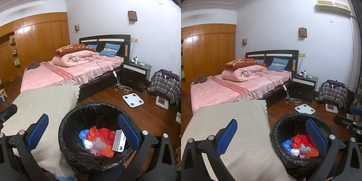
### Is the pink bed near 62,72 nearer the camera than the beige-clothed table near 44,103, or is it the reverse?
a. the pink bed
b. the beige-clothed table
b

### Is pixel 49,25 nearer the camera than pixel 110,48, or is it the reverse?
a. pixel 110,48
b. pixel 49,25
a

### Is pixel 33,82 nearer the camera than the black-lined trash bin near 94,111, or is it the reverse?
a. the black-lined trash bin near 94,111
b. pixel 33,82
a

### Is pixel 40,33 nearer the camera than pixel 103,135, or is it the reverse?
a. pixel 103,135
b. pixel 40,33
a

